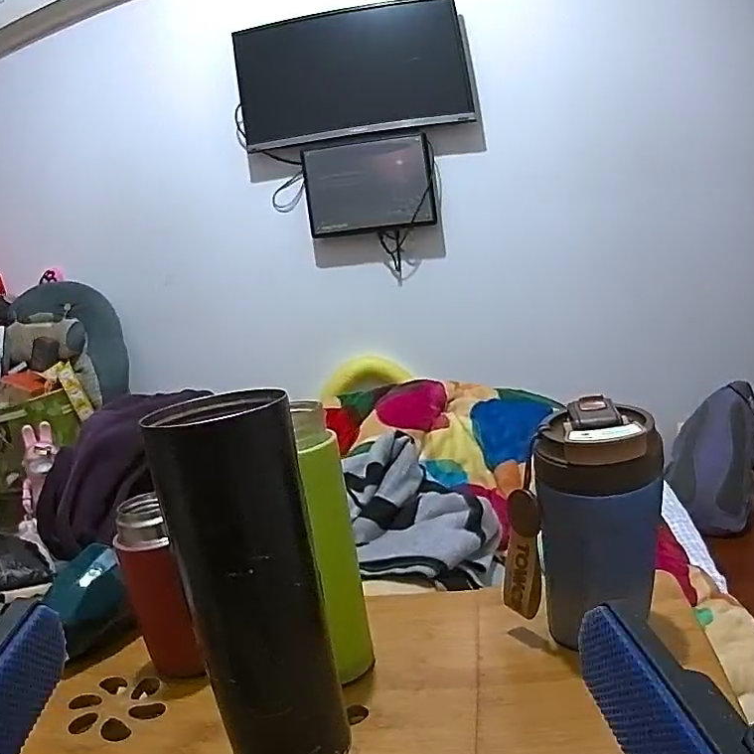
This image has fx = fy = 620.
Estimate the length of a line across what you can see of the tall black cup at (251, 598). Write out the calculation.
True size: about 5.6 cm
Edge pixels: (192, 610), (318, 586)
Apparent size = sqrt((318 - 192)^2 + (610 - 586)^2) = 128 px
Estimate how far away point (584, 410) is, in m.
0.35
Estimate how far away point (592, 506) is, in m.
0.32
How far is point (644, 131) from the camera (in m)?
1.58
